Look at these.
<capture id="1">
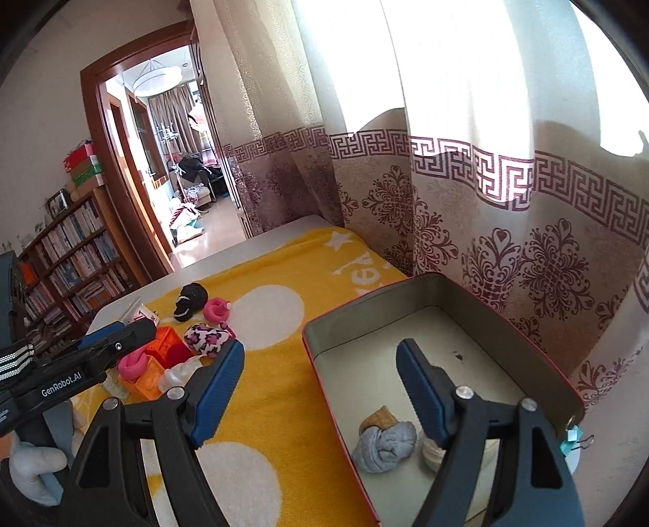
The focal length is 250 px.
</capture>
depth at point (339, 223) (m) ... 0.57
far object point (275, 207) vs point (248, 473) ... point (275, 207)
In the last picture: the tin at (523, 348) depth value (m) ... 0.16
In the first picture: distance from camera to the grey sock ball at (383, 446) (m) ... 0.15
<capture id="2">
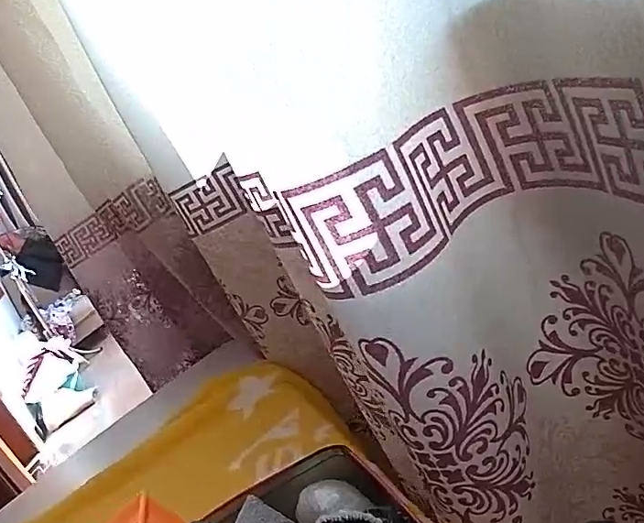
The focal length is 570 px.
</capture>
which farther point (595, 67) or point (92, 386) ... point (92, 386)
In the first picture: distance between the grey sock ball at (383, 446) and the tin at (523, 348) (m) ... 0.15
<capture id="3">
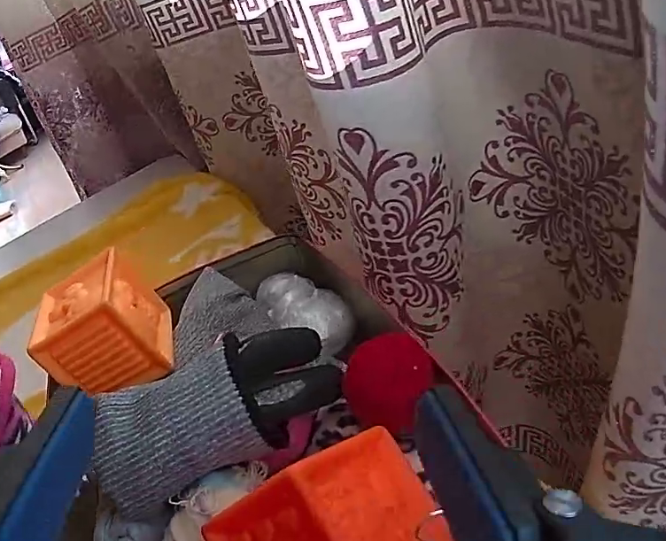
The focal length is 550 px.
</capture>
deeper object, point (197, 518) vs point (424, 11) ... point (424, 11)
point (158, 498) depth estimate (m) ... 0.20
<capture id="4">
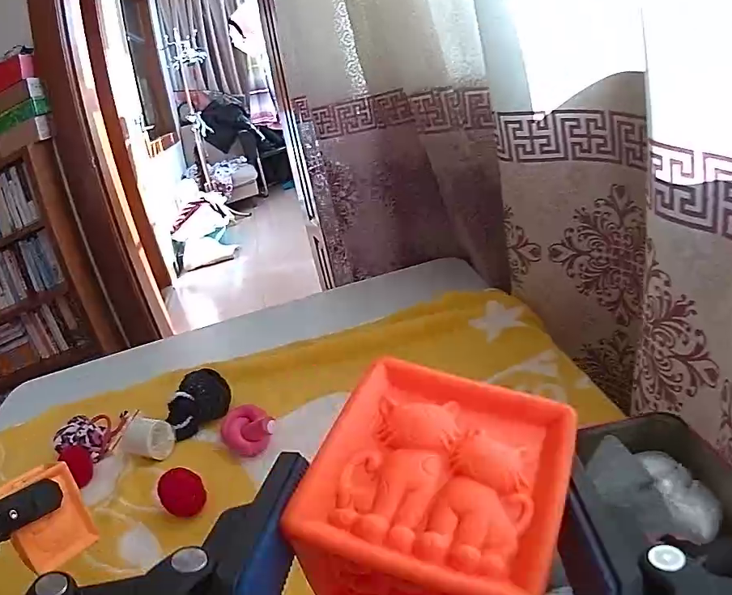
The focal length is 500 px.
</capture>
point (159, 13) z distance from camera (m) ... 4.17
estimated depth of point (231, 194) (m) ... 4.25
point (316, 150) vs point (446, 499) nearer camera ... point (446, 499)
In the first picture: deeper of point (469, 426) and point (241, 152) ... point (241, 152)
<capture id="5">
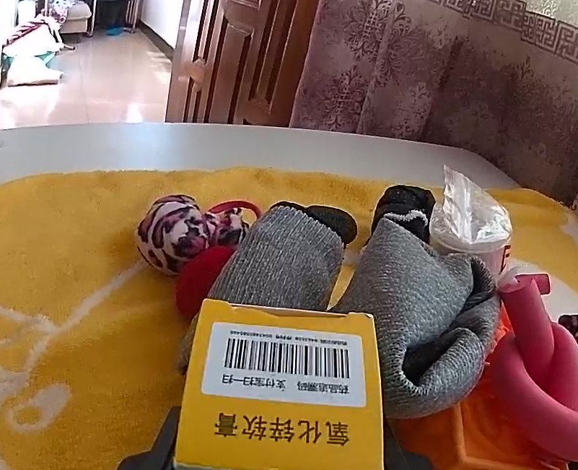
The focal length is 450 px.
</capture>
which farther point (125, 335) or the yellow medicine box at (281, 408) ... point (125, 335)
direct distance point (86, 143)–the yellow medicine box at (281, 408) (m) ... 0.38
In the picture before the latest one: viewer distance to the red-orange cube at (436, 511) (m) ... 0.09
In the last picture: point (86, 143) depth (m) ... 0.39
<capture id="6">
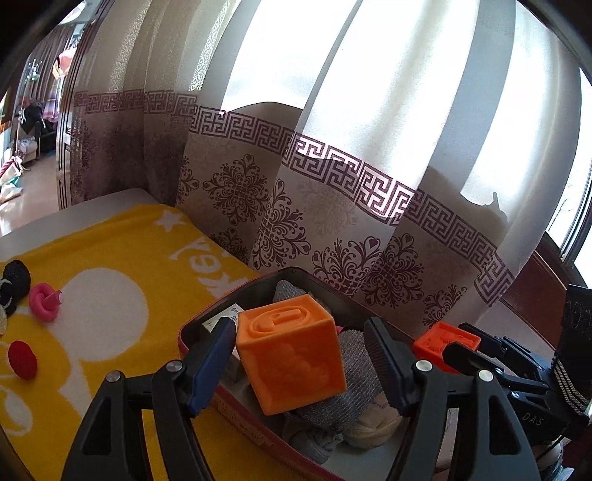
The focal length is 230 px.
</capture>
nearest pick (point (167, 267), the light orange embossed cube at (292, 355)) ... light orange embossed cube at (292, 355)
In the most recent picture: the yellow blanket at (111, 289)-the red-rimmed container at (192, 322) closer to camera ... red-rimmed container
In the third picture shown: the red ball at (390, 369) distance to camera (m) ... 0.21
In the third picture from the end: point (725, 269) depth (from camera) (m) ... 0.24
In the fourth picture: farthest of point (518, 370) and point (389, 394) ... point (518, 370)
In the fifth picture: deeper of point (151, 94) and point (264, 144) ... point (151, 94)
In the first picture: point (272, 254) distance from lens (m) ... 0.52
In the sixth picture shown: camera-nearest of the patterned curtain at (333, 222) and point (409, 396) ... point (409, 396)
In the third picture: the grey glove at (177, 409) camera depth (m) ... 0.20
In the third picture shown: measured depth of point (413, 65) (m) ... 0.24
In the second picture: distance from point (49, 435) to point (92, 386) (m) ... 0.43
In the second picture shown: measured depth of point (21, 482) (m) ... 1.79
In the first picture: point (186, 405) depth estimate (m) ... 0.07
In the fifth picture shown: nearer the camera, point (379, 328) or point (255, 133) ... point (379, 328)
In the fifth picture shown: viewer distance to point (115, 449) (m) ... 0.15
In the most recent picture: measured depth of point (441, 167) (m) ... 0.26
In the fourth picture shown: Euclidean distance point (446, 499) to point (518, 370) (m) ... 0.36
